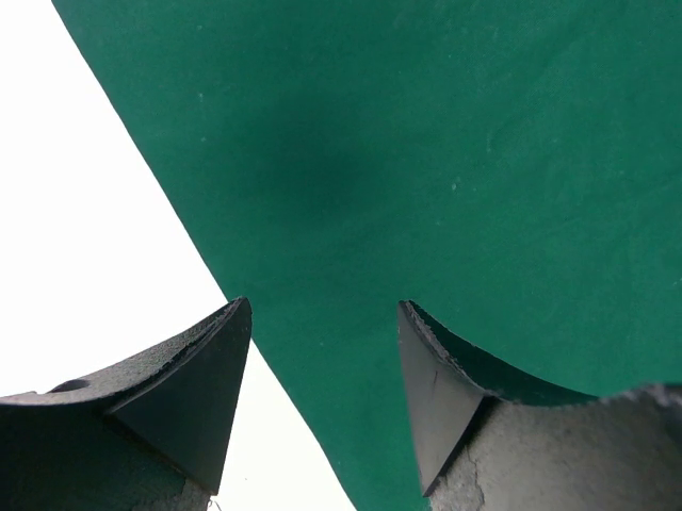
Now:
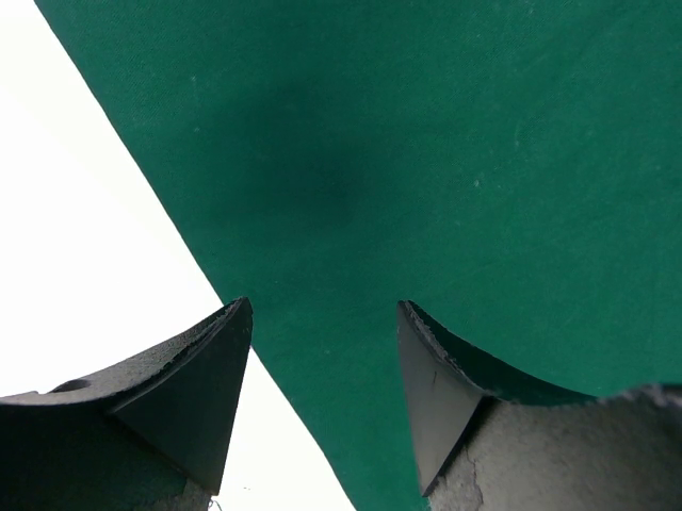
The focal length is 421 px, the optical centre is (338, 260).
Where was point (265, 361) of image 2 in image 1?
[264, 352]
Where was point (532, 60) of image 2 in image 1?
[499, 76]
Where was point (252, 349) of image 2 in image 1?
[251, 346]
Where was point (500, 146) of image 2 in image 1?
[474, 153]
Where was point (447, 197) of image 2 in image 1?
[427, 199]
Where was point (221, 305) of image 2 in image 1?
[223, 298]
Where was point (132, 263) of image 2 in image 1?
[144, 259]
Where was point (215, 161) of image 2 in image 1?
[219, 167]
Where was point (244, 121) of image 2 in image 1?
[245, 132]
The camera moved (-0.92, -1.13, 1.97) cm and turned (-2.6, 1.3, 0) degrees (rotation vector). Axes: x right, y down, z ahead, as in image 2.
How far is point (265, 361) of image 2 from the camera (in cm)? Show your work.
Match in image 1: (264, 352)
Lens distortion: small
With the camera's turn undone = (264, 352) rotated by (2.6, -1.3, 0) degrees = (255, 333)
Shift in y = 333 - 361 = -28 px
Pixels from centre = 333 - 260 = 73 px
Depth = (focal length · move down - pixels from centre · move ahead) / shift = (421 · (-1.13) - 73 · 1.97) / (-28) = (-475.73 - 143.81) / (-28) = -619.54 / (-28) = 22.1 cm
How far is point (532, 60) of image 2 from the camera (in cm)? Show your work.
Match in image 1: (499, 76)
Lens distortion: small
With the camera's turn undone = (499, 76) rotated by (2.6, -1.3, 0) degrees = (491, 54)
Shift in x = 491 - 532 = -41 px
Pixels from centre = 491 - 338 = 153 px
Depth = (focal length · move right - pixels from centre · move ahead) / shift = (421 · (-0.92) - 153 · 1.97) / (-41) = (-387.32 - 301.41) / (-41) = -688.73 / (-41) = 16.8 cm
